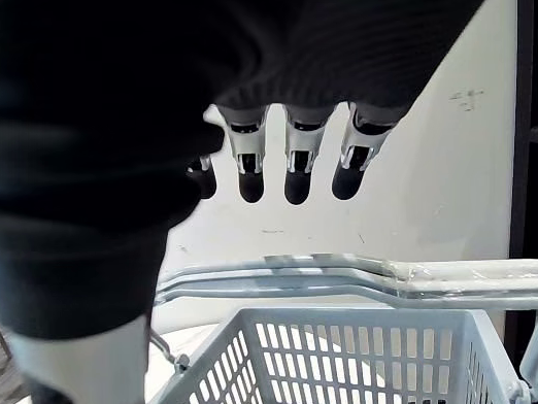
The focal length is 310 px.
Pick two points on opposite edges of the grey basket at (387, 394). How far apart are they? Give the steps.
Actual size: about 24.4 cm
Opposite edges: (160, 394), (523, 394)
Size in the image = 523 - 160 = 363 px
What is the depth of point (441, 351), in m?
0.305
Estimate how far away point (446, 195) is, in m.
0.532
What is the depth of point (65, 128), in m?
0.045
